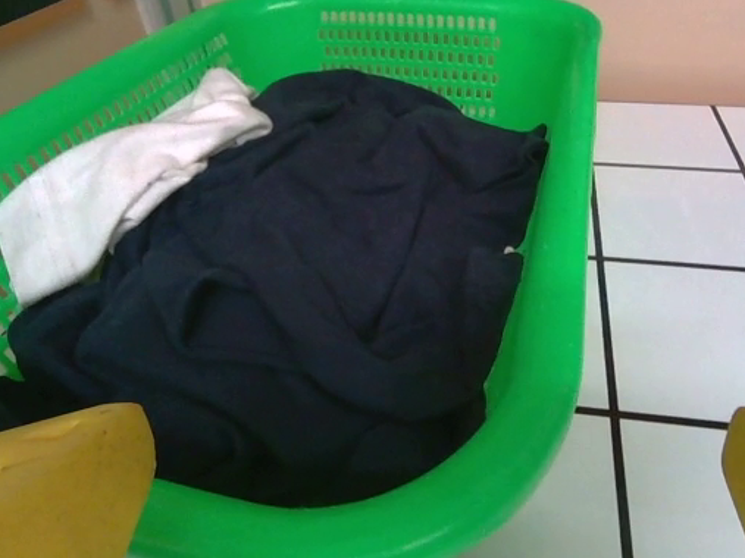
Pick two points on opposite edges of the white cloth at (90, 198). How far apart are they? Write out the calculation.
Physical span ≈ 15.7 cm
Opposite edges: (6, 265), (241, 81)
Span in pixels = √((241 - 6)² + (265 - 81)²) = 298 px
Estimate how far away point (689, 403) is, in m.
0.24
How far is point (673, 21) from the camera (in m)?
0.44
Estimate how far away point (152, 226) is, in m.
0.25
